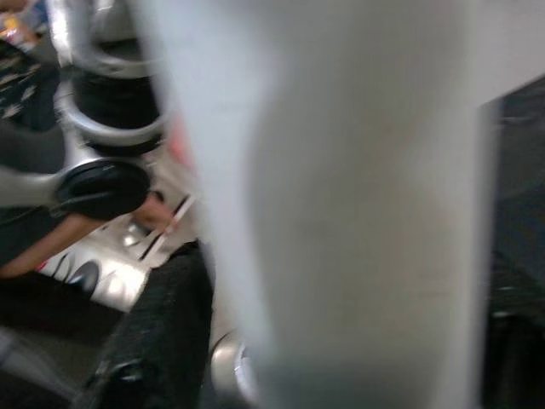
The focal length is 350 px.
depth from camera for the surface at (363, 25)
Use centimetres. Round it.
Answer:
I'd say 5 cm.
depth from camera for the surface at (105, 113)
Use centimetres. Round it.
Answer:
I'd say 23 cm.
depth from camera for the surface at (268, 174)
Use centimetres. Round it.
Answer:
I'd say 6 cm.
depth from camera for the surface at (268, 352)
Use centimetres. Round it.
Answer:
I'd say 6 cm.
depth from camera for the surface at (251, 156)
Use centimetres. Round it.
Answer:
I'd say 6 cm.
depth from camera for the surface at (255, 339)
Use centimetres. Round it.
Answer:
I'd say 6 cm.
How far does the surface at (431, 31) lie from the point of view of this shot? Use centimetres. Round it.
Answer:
Close to 5 cm.
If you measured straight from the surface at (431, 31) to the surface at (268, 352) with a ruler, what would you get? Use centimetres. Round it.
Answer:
I'd say 6 cm.
